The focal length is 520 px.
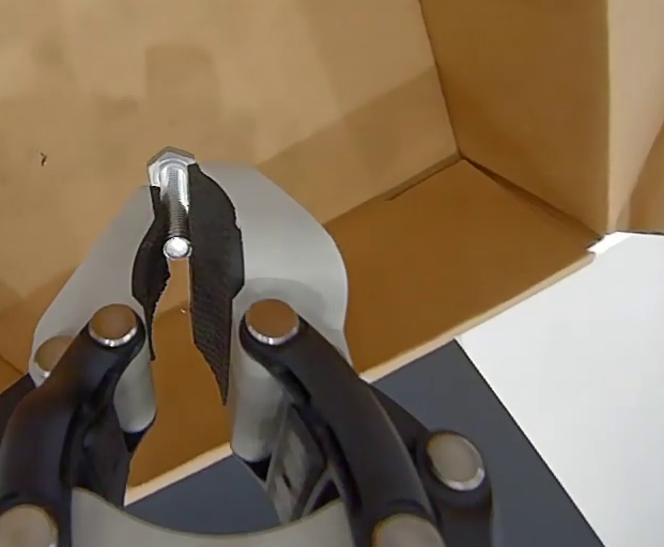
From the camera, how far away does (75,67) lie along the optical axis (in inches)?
5.45

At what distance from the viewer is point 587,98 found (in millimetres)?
137

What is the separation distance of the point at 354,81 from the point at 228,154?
51 mm

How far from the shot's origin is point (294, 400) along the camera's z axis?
0.084 m

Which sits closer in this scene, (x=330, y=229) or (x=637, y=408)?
(x=330, y=229)

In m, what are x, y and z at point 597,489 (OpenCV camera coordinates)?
(1.198, 0.994, 2.744)

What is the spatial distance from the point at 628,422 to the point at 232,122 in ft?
8.454

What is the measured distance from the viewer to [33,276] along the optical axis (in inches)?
6.96

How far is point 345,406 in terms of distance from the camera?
7.9 centimetres

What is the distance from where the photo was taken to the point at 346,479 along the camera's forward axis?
7.2 centimetres

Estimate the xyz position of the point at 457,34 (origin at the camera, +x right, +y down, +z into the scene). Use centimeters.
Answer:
(3.8, -7.3, 16.0)

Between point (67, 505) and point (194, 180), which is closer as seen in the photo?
point (67, 505)

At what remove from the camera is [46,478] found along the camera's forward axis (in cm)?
6.2

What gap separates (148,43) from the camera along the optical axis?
0.142 metres

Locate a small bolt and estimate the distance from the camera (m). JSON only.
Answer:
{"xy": [173, 189], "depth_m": 0.119}

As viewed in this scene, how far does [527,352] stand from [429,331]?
1.714m

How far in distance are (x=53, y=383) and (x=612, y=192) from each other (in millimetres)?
151

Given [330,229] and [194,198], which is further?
[330,229]
